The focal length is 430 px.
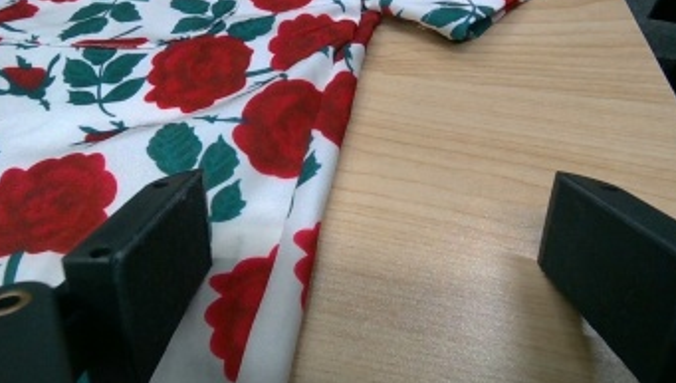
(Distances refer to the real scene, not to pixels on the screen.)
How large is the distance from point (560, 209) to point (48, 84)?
0.531 ft

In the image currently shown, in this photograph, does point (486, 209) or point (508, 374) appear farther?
point (486, 209)

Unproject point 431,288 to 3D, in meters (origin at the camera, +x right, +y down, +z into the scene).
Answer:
(0.021, 0.022, 0.099)

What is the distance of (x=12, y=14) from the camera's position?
0.576ft

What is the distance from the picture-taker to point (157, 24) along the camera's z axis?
16.9cm

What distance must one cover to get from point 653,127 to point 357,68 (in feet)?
0.312

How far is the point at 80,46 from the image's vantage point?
15.8 cm

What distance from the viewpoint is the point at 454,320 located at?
94 mm

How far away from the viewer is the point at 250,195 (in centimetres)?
11.3

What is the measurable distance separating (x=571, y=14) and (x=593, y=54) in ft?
0.096

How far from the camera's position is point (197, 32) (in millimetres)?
162

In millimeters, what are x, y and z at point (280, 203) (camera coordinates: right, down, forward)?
(-15, 3, 112)

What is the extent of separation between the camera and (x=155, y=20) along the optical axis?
0.171 m

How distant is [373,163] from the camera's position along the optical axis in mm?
124

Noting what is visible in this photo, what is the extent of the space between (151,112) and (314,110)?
0.054 meters

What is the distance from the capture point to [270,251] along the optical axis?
10.4cm

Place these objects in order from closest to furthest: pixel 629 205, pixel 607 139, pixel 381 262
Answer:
pixel 629 205
pixel 381 262
pixel 607 139

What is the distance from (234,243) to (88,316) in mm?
46

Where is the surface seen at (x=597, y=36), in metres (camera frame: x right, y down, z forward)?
(0.102, -0.061, 0.168)

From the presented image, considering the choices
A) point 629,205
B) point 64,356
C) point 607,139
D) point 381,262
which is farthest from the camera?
point 607,139

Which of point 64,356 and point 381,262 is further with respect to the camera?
point 381,262

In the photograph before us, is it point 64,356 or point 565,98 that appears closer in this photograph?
point 64,356
